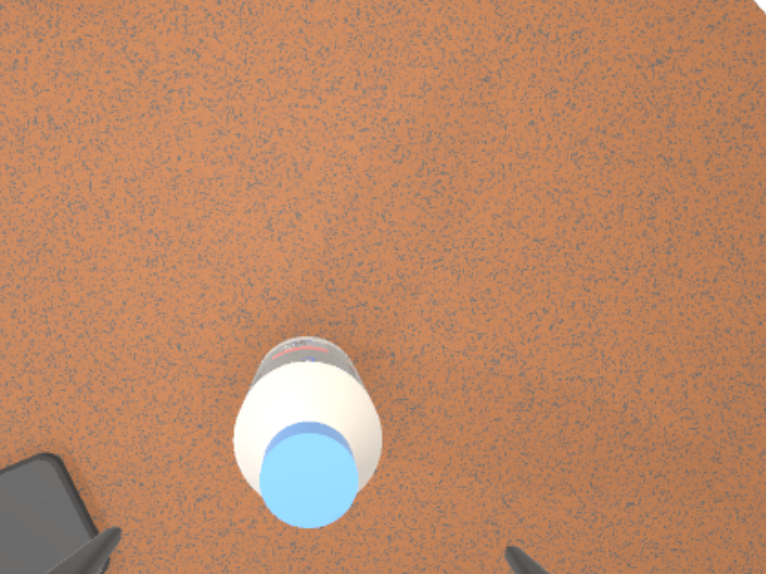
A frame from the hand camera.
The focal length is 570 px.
- Where does pixel (655, 33) sit, left or right, with respect to the gripper?
- My answer: right.
- where's the bottle from the tool tip, lateral vertical and depth
- Looks like 0.002 metres to the left, 0.012 metres up and 0.036 metres forward.
- Which side of the fingers is pixel (699, 397) on, and how far over?
- Best guess: 0.205 metres to the right.
- From the tips of the fingers, how far forward along the approach axis is pixel (655, 33)?
- Roughly 0.171 metres.
